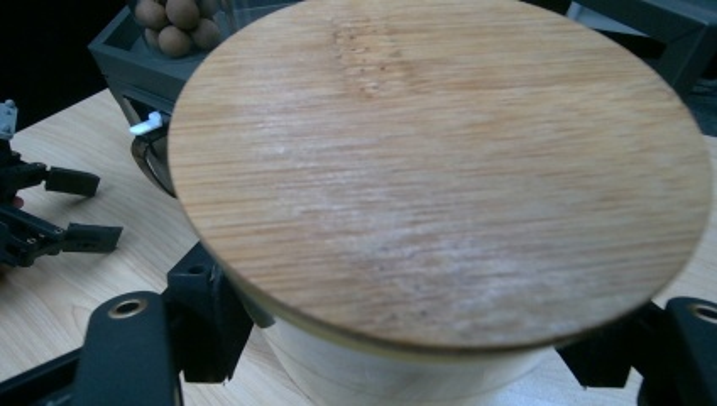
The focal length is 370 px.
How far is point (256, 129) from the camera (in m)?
0.07
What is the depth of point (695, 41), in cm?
14.3
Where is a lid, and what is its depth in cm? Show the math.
Pixel: (438, 161)
Edge pixels: (173, 175), (709, 175)
Apparent span = 709 − 173 = 536 px
Physical span ≈ 9.1 cm
Depth = focal length × physical span ÷ apparent span = 370 × 9.1 ÷ 536 = 6.3 cm
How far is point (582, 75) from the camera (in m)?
0.08
